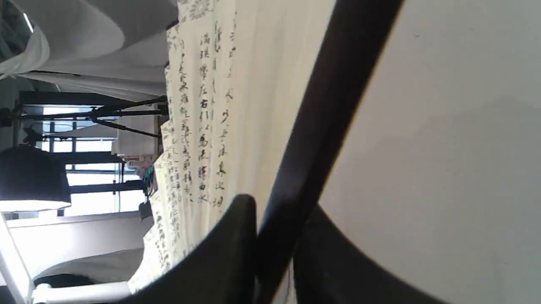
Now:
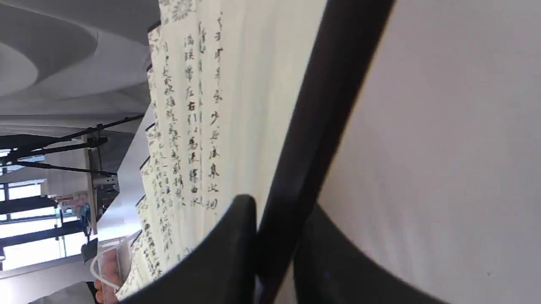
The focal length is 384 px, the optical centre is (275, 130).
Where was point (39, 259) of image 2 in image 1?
[99, 210]
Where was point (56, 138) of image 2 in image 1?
[132, 102]
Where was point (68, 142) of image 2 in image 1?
[142, 107]
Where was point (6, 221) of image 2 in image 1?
[71, 170]
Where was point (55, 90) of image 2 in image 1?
[136, 57]
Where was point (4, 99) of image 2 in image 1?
[91, 60]
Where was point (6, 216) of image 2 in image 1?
[71, 166]
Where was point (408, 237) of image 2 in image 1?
out of view
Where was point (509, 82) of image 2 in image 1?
out of view
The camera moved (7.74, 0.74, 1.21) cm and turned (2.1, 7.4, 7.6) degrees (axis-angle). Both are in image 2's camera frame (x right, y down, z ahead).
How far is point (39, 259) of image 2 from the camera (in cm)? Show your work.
In image 1: (99, 210)
Lens distortion: small
With the camera's turn undone = (99, 210) rotated by (-2.1, -7.4, -7.6) degrees = (47, 259)
Shift in x = 47 - 39 = 8 px, too small to triangulate
Depth by eye: about 424.1 cm
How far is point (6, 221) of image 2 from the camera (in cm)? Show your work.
In image 1: (71, 170)
Lens distortion: small
With the camera's turn undone = (71, 170) rotated by (-2.1, -7.4, -7.6) degrees = (10, 221)
Shift in x = 10 - 6 = 4 px, too small to triangulate
Depth by eye: about 432.8 cm
